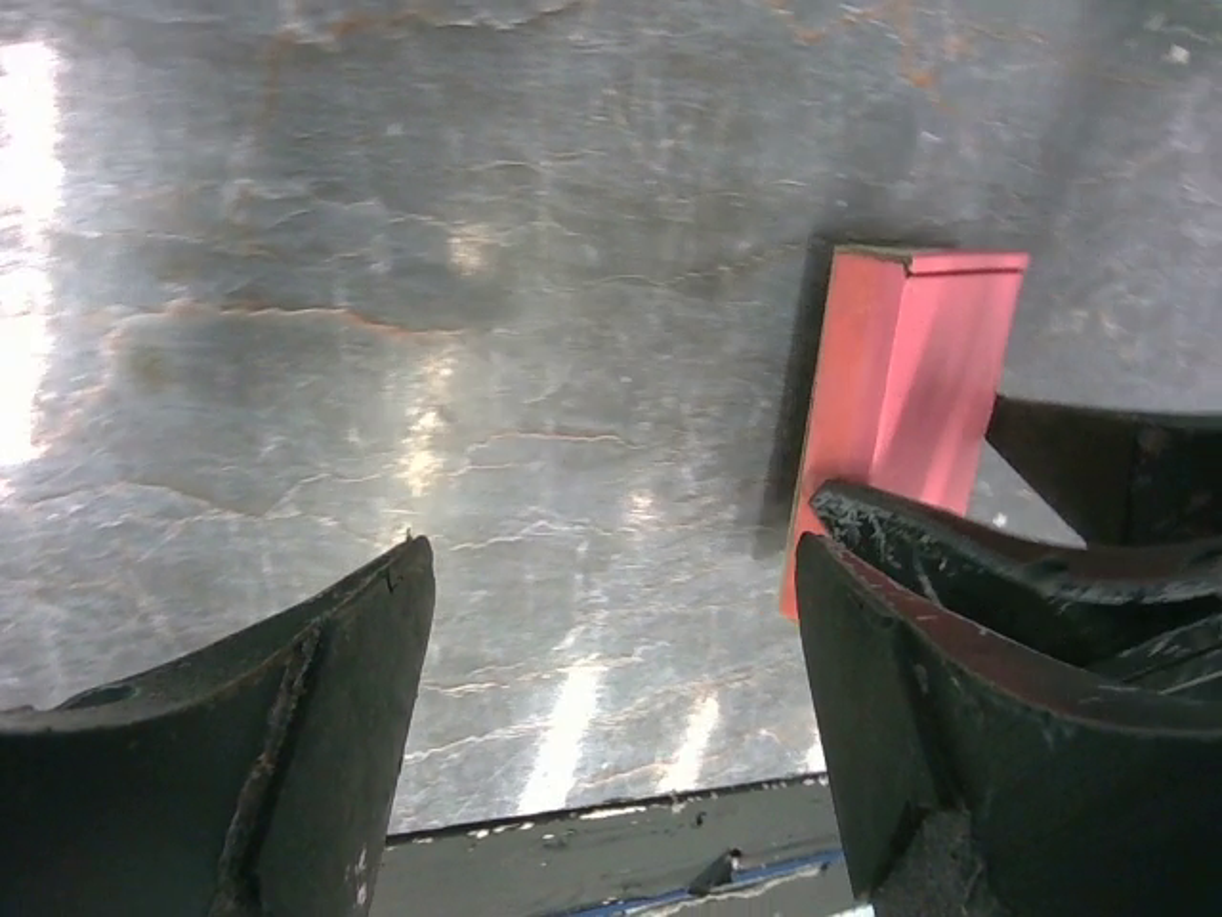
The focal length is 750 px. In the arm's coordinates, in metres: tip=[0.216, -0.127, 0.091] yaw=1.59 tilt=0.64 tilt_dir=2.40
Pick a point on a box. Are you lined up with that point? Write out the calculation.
Box: pixel (907, 392)
Spot straight below the gripper: (481, 423)
Gap right in the image ≈ 0.123 m
Gap up in the image ≈ 0.003 m
Image right, in the arm's axes = (cos(yaw), sin(yaw)) = (cos(1.59), sin(1.59)) = (-0.019, 1.000)
Image up, in the arm's axes = (-sin(yaw), cos(yaw)) = (-1.000, -0.019)
Move = gap right × image right + gap up × image up = 0.123 × (-0.019, 1.000) + 0.003 × (-1.000, -0.019) = (-0.005, 0.123) m
New position = tip + move = (0.216, -0.127) + (-0.005, 0.123) = (0.211, -0.004) m
Distance to move = √((-0.005)² + 0.123²) = 0.123 m
Lined up (within 0.02 m)? 0.123 ≥ 0.02, so no
